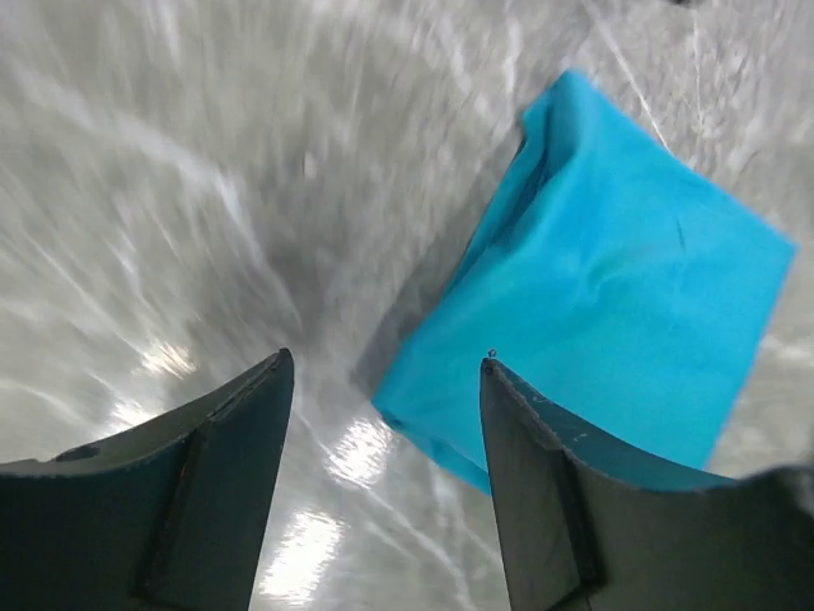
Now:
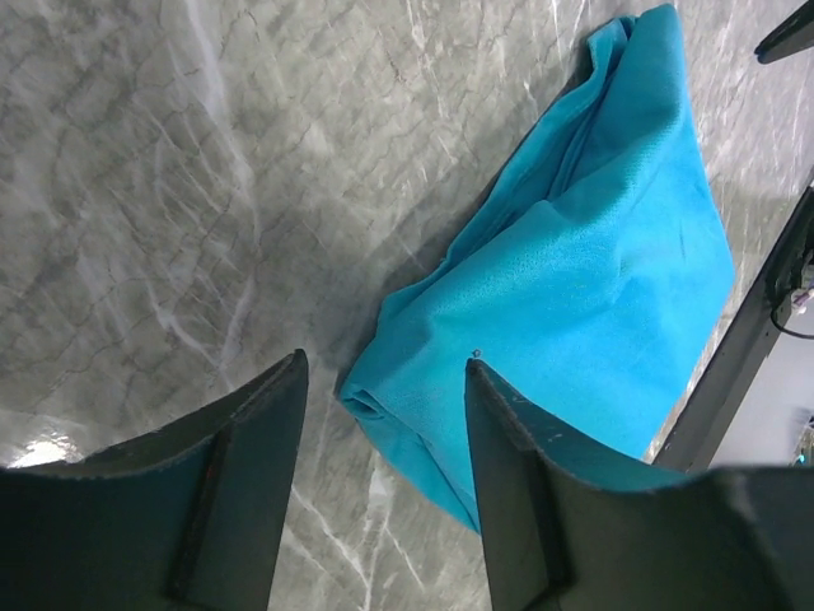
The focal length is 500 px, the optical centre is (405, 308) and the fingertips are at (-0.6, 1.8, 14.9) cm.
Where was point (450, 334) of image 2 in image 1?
[439, 359]
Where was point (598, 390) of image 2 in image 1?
[627, 382]
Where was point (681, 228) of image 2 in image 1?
[678, 222]
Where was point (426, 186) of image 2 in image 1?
[413, 263]
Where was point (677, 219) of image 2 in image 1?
[670, 216]
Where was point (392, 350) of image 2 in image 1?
[396, 379]
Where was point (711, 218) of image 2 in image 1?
[721, 201]
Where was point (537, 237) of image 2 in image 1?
[481, 275]
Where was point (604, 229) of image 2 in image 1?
[530, 254]
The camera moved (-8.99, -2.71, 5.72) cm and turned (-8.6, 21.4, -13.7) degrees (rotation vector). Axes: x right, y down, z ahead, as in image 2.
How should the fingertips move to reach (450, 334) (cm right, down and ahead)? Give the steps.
In image 1: (439, 359)
Lens distortion: small
Without the rotation = (439, 359) rotated by (8.6, -21.4, 13.7) degrees = (244, 268)
Parallax in x = 244 - 450 = -206 px
Pixels from centre = 244 - 405 = -161 px
Depth = (focal length · move right - pixels from centre · move ahead) / parallax = (500 · (-8.99) - (-161) · 5.72) / (-206) = (-4495 - (-920.92)) / (-206) = -3574.08 / (-206) = 17.3 cm
Right of the camera = (x - centre x) · depth / focal length = (450 - 405) · 17.3 / 500 = 1.6 cm
Down from the camera = (y - centre y) · depth / focal length = (334 - 308) · 17.3 / 500 = 0.9 cm
Offset = (right, down, depth) - fingertips = (1.6, 0.9, 17.3) - (-0.6, 1.8, 14.9) = (2.2, -0.9, 2.4) cm
Between the fingers? no
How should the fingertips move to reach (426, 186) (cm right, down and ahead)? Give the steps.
In image 1: (413, 263)
Lens distortion: small
Without the rotation = (413, 263) rotated by (8.6, -21.4, 13.7) degrees = (239, 160)
Parallax in x = 239 - 426 = -187 px
Pixels from centre = 239 - 405 = -166 px
Depth = (focal length · move right - pixels from centre · move ahead) / parallax = (500 · (-8.99) - (-166) · 5.72) / (-187) = (-4495 - (-949.52)) / (-187) = -3545.48 / (-187) = 19.0 cm
Right of the camera = (x - centre x) · depth / focal length = (426 - 405) · 19.0 / 500 = 0.8 cm
Down from the camera = (y - centre y) · depth / focal length = (186 - 308) · 19.0 / 500 = -4.6 cm
Offset = (right, down, depth) - fingertips = (0.8, -4.6, 19.0) - (-0.6, 1.8, 14.9) = (1.4, -6.4, 4.1) cm
Between the fingers? no
